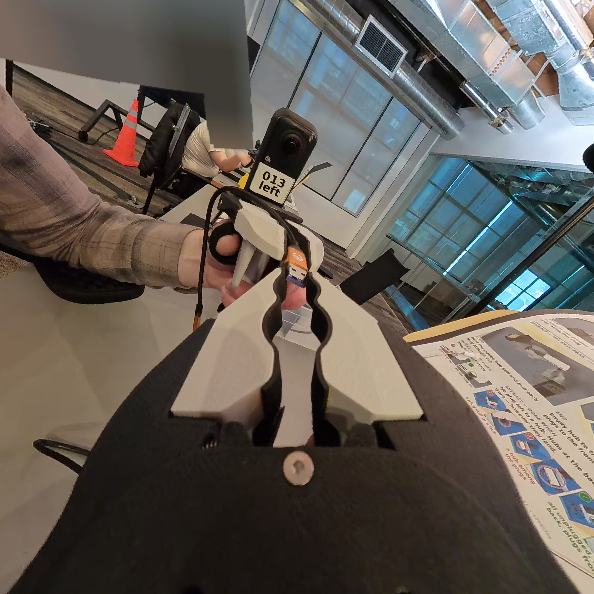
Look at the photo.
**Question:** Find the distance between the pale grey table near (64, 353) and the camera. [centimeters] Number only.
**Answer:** 30.4

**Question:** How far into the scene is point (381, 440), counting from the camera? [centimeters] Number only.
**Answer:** 6.1

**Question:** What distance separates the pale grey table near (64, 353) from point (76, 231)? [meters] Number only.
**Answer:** 0.181

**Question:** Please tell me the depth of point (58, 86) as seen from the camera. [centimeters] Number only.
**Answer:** 362.5

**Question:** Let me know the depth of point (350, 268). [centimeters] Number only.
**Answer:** 480.3

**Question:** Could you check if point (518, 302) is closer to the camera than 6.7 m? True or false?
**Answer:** True

